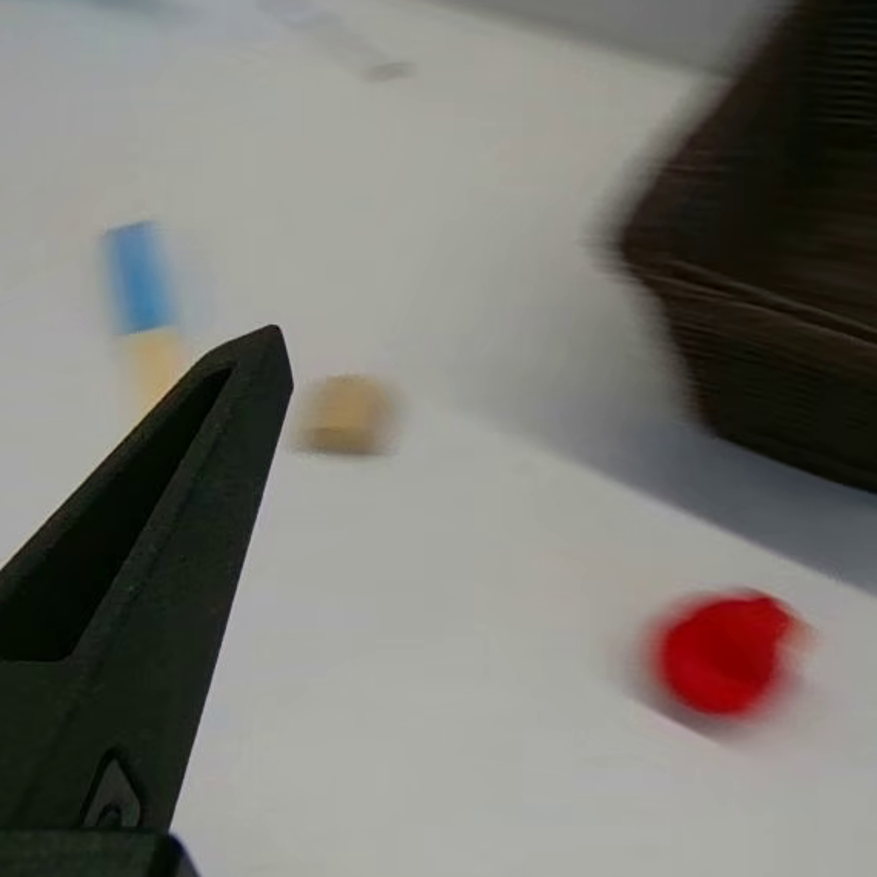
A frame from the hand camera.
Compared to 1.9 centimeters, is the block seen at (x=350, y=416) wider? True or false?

True

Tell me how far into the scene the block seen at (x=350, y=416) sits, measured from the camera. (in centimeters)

42.2

